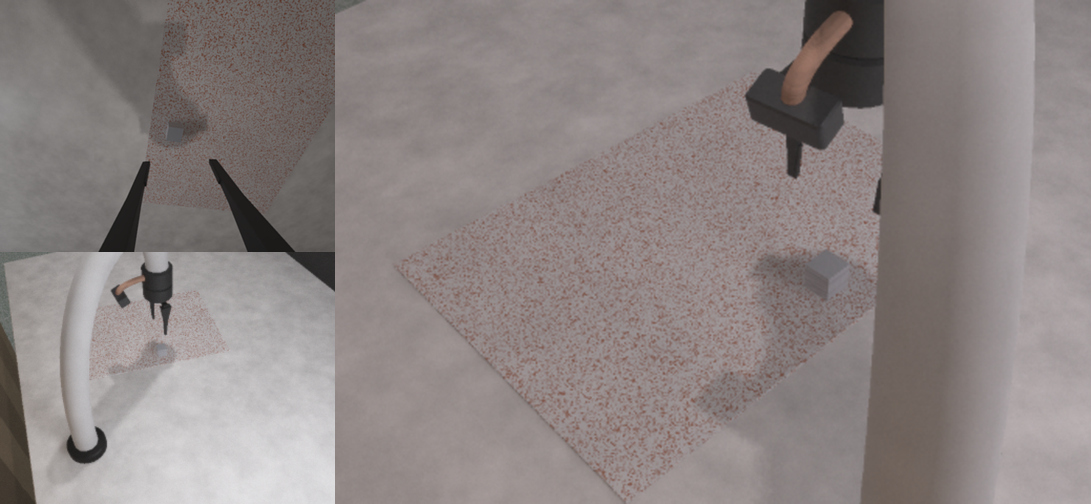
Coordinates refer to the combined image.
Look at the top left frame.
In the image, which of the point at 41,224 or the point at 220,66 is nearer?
the point at 220,66

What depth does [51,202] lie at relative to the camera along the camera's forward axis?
0.30 meters

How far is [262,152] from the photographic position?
0.890 feet

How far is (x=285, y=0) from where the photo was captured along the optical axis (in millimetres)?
183

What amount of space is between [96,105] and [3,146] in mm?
200

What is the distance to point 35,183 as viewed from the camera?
280 millimetres

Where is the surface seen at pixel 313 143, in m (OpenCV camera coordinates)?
(0.298, 0.037, 0.272)

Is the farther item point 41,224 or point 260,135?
point 41,224

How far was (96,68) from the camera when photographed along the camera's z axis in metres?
0.21

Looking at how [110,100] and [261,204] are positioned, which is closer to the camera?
[110,100]

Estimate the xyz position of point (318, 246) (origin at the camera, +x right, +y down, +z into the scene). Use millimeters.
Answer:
(458, 366, 406)

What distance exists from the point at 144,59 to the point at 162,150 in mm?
160

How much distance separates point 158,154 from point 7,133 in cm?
27.3

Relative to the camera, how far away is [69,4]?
178 millimetres

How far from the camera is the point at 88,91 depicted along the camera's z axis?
0.717 feet

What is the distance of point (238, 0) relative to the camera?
0.18 m

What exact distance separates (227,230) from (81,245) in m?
0.40

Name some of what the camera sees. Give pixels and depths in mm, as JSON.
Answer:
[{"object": "cube", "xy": [174, 131], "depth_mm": 220}]
